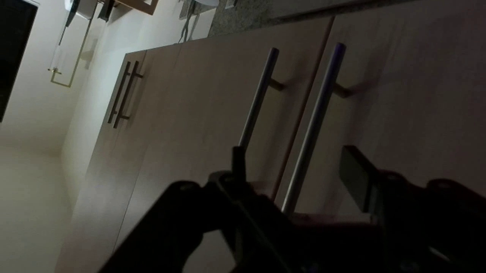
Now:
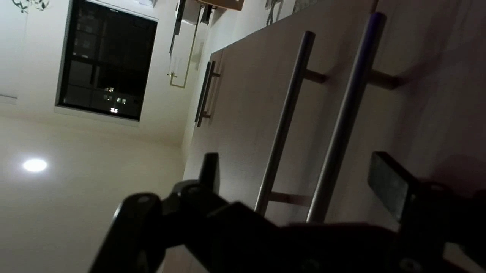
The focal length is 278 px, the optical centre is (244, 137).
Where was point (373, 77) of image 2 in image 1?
[335, 87]
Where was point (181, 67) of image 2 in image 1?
[68, 63]
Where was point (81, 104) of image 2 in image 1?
out of view
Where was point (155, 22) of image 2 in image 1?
[34, 7]
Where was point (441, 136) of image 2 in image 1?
[382, 129]
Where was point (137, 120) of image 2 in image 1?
[1, 120]
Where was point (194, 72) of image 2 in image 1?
[83, 71]
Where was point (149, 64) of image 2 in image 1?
[22, 54]
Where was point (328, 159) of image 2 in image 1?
[304, 145]
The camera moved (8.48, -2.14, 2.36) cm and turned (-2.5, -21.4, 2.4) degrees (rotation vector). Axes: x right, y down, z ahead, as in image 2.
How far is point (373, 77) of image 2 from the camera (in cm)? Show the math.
Same point in image 1: (335, 87)
Lens distortion: small
With the camera's turn undone = (335, 87) rotated by (2.5, 21.4, -2.4) degrees = (472, 54)
Parallax in x = 472 − 373 = 99 px
Pixels from centre = 472 − 244 = 228 px
Depth = (focal length × move right − pixels from centre × move ahead) / parallax = (278 × 8.48 − 228 × 2.36) / 99 = (2357.44 − 538.08) / 99 = 1819.36 / 99 = 18.4 cm
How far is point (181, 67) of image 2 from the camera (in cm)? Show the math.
Same point in image 1: (68, 63)
Lens distortion: small
With the camera's turn undone = (68, 63) rotated by (2.5, 21.4, -2.4) degrees = (187, 66)
Parallax in x = 187 − 181 = 6 px, too small to triangulate
Estimated depth ≈ 451.5 cm
